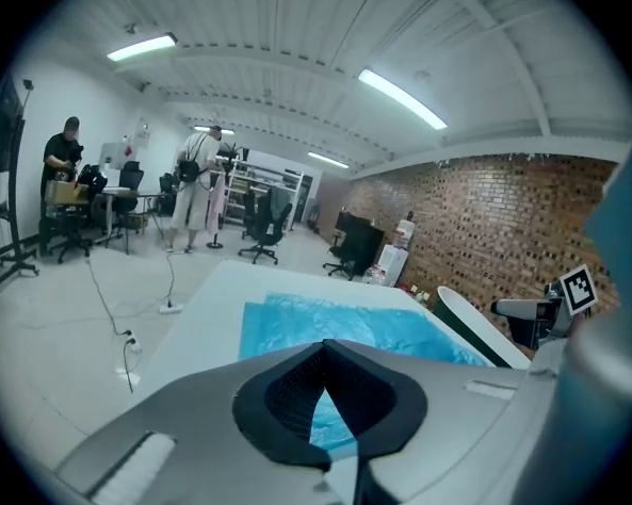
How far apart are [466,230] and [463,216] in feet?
0.638

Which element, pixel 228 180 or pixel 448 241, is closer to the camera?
pixel 448 241

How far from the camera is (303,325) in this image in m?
0.333

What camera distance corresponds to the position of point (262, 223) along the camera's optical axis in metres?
2.177

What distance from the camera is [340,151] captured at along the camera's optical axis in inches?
159.43

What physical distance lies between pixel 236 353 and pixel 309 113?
12.387ft

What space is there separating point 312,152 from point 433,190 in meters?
3.119

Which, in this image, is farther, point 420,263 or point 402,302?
point 420,263

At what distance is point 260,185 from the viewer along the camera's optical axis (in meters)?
4.252

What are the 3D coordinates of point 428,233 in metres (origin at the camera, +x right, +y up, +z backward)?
(1.654, 0.281, -2.071)

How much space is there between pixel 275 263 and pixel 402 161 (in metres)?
3.224

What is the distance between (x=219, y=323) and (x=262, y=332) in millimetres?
89

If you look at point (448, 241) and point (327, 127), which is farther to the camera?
point (327, 127)

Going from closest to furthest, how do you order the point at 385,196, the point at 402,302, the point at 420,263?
1. the point at 402,302
2. the point at 420,263
3. the point at 385,196

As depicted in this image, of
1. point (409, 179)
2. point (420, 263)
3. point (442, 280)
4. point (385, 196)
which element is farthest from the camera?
point (385, 196)

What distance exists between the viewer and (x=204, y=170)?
1.748 meters

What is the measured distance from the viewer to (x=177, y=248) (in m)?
1.896

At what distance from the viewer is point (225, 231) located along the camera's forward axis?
342.8 cm

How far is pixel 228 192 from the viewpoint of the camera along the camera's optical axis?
405.1cm

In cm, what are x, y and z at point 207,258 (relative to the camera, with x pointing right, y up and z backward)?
(-148.2, -7.4, -195.5)

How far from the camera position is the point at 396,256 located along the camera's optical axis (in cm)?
225.9

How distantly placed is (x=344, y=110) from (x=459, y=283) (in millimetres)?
3146

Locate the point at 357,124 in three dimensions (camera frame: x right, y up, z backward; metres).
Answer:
(0.782, 2.447, -2.547)
